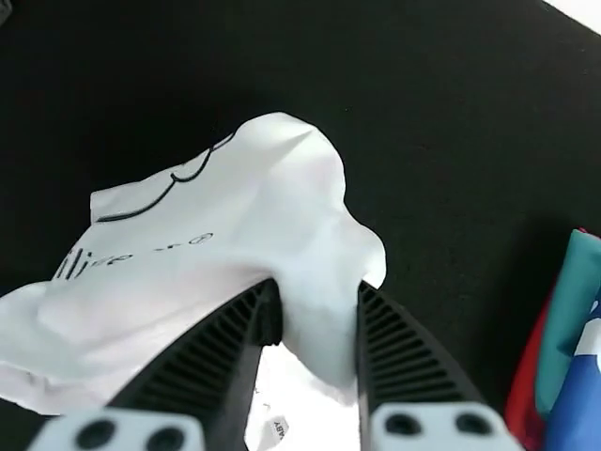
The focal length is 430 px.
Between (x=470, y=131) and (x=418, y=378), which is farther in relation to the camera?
(x=470, y=131)

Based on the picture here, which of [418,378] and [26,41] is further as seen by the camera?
[26,41]

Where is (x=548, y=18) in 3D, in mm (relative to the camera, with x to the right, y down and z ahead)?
(195, -155, 328)

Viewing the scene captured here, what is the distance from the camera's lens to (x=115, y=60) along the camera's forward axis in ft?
0.985

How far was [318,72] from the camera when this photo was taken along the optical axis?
0.309m

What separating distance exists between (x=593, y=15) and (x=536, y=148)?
0.395 ft

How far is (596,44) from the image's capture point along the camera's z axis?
32.6 centimetres

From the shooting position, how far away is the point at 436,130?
30.6 cm

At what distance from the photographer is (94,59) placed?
11.79 inches

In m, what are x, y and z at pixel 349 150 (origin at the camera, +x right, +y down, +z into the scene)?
(0.038, -0.048, 0.299)

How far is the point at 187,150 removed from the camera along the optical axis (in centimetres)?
29.0

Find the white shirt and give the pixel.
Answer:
(217, 226)

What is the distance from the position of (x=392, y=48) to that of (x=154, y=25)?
0.567 ft

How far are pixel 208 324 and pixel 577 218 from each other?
11.52 inches

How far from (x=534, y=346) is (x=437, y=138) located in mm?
151

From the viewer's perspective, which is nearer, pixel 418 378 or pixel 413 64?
pixel 418 378

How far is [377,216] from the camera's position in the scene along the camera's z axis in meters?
0.291

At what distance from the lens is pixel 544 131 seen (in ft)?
1.018
